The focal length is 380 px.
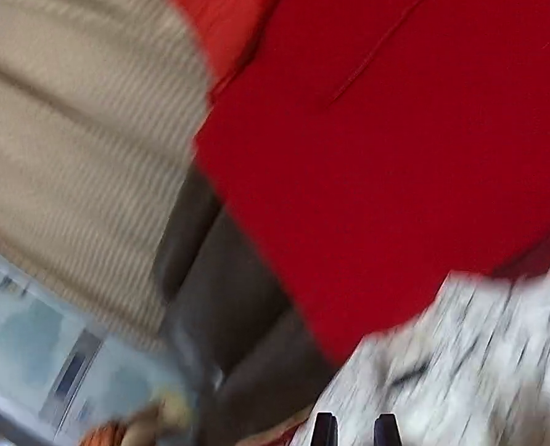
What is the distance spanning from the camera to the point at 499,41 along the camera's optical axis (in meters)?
0.343

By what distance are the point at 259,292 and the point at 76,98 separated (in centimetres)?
76.6

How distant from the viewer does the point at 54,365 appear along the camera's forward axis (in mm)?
1111

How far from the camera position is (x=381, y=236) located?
1.620 feet

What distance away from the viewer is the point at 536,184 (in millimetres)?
341

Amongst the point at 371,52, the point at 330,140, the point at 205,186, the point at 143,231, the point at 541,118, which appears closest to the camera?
the point at 541,118

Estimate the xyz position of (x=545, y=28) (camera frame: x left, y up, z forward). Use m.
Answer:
(-0.269, 0.242, 0.301)

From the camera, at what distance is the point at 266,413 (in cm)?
73.7

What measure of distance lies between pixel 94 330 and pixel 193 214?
78.3cm

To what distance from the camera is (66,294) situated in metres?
1.288

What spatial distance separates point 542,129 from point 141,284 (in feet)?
3.869

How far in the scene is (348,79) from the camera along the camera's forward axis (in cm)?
49.7

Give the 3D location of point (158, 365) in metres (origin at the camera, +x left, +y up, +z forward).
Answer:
(0.447, -0.497, 1.286)

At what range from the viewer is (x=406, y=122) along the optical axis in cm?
44.9

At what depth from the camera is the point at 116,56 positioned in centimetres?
85.3

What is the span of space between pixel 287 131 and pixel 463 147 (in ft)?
0.905

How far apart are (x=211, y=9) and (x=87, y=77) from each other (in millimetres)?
437

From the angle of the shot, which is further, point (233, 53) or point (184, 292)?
point (184, 292)

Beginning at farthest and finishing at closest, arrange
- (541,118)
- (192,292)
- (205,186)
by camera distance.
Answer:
(192,292) → (205,186) → (541,118)

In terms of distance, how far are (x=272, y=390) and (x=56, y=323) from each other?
3.162 ft

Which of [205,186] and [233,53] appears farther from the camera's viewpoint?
[205,186]

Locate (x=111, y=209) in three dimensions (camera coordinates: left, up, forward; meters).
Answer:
(0.492, 0.066, 1.073)

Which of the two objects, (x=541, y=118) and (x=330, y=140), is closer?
(x=541, y=118)
